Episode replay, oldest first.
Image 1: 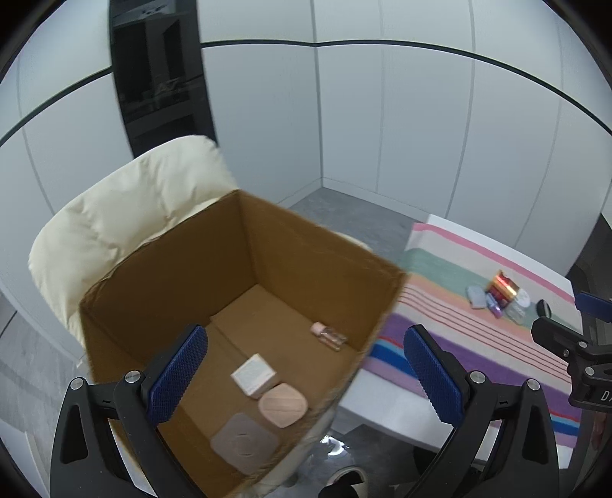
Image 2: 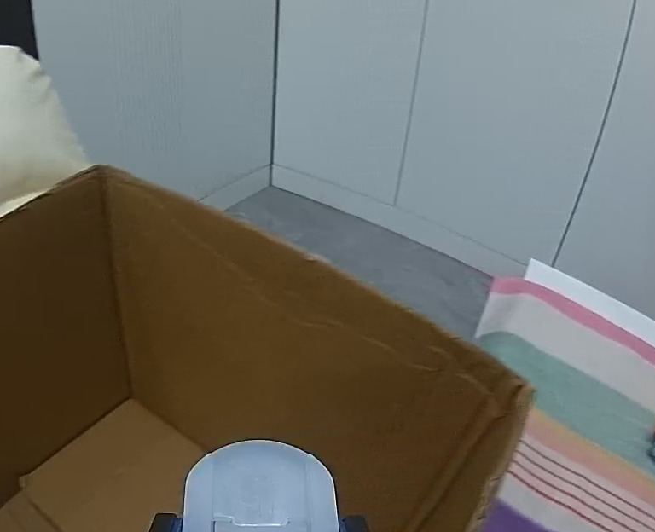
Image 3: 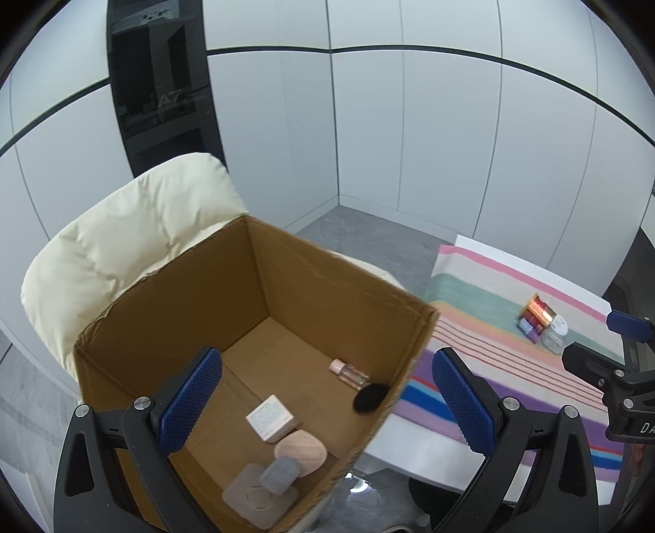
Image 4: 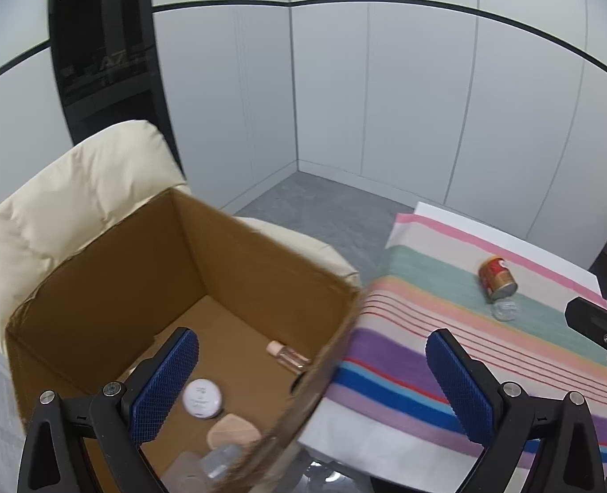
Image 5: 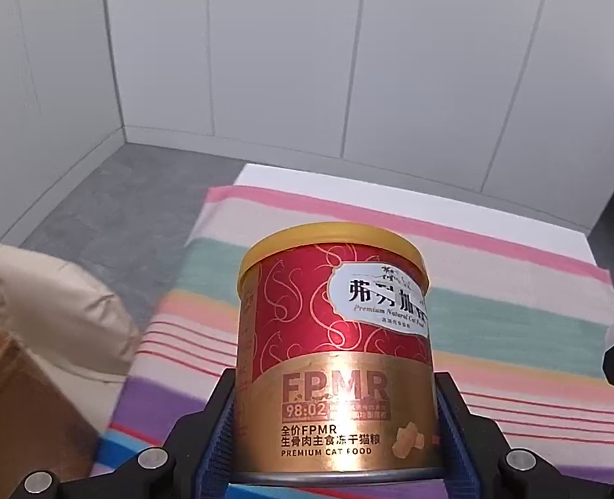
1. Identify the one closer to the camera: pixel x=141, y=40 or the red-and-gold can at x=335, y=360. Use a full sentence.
Of pixel x=141, y=40 and the red-and-gold can at x=335, y=360, the camera is closer to the red-and-gold can at x=335, y=360.
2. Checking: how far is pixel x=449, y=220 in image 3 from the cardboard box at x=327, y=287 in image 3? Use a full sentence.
The distance separating pixel x=449, y=220 in image 3 and the cardboard box at x=327, y=287 in image 3 is roughly 1187 mm.
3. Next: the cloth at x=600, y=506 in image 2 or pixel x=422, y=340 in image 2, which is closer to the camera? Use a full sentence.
Of the cloth at x=600, y=506 in image 2 and pixel x=422, y=340 in image 2, the one in front from the camera's view is pixel x=422, y=340 in image 2.
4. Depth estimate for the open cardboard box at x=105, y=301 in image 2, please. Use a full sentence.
From where the picture was taken, the open cardboard box at x=105, y=301 in image 2 is about 347 mm away.
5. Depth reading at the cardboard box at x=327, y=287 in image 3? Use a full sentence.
The depth of the cardboard box at x=327, y=287 in image 3 is 298 mm.
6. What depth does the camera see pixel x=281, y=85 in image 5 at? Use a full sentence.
Measured from the camera, pixel x=281, y=85 in image 5 is 1205 mm away.
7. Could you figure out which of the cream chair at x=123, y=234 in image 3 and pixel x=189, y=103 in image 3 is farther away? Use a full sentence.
Of the cream chair at x=123, y=234 in image 3 and pixel x=189, y=103 in image 3, the more distant from the viewpoint is pixel x=189, y=103 in image 3.
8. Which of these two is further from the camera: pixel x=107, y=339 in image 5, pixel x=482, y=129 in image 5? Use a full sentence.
Of pixel x=107, y=339 in image 5 and pixel x=482, y=129 in image 5, the camera is farther from pixel x=482, y=129 in image 5.
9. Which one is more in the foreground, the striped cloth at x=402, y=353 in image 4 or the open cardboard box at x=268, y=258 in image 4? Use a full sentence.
Out of the striped cloth at x=402, y=353 in image 4 and the open cardboard box at x=268, y=258 in image 4, closest to the camera is the open cardboard box.
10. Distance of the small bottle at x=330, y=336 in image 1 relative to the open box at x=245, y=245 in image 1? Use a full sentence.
As the crow flies, the open box at x=245, y=245 in image 1 to the small bottle at x=330, y=336 in image 1 is 215 mm.
